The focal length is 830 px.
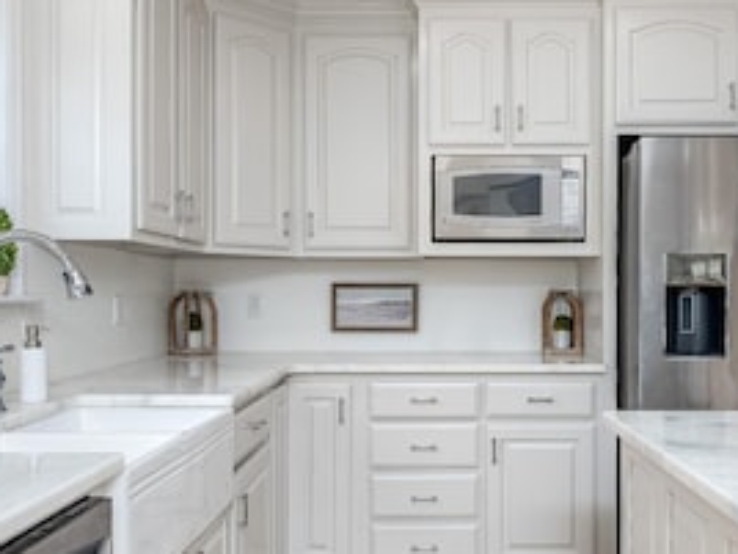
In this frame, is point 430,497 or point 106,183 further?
point 430,497

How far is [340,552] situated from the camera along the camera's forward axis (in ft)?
10.6

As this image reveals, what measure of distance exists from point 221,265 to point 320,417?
1031 millimetres

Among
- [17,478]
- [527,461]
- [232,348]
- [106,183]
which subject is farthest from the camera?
[232,348]

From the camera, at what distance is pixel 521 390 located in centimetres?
318

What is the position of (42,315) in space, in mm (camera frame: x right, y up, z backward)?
(-987, -123, -2620)

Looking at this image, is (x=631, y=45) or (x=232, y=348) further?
(x=232, y=348)

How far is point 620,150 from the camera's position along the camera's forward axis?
3253mm

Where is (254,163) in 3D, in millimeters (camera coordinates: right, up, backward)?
(-456, 457, -3479)

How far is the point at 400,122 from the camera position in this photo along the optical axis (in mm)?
3597

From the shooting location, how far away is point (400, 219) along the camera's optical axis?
357 cm

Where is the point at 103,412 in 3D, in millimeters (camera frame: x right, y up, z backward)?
(-716, -372, -2314)

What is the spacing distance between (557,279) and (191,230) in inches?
65.4

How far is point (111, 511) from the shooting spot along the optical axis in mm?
1456

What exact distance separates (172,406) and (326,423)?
1014mm

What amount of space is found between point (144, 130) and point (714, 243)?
1.96 metres

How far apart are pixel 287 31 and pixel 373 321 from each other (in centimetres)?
131

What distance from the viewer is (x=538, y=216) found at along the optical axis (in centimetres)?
329

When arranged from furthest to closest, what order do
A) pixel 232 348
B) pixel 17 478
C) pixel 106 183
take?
pixel 232 348, pixel 106 183, pixel 17 478

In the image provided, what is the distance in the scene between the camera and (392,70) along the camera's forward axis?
3.60m

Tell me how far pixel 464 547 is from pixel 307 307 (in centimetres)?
132

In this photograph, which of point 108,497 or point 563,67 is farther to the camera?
point 563,67

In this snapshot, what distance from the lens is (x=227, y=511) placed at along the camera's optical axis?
231 centimetres
